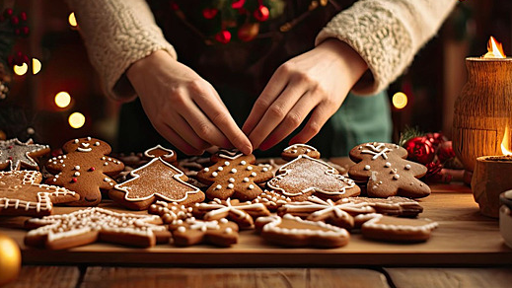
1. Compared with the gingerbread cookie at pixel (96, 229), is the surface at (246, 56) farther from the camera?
yes
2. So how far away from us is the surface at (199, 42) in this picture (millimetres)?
approximately 1300 millimetres
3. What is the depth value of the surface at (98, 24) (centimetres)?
approximately 117.2 centimetres
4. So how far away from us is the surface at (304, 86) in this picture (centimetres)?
approximately 105.9 centimetres
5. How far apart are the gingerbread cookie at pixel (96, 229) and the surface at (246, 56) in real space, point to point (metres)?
approximately 0.472 metres
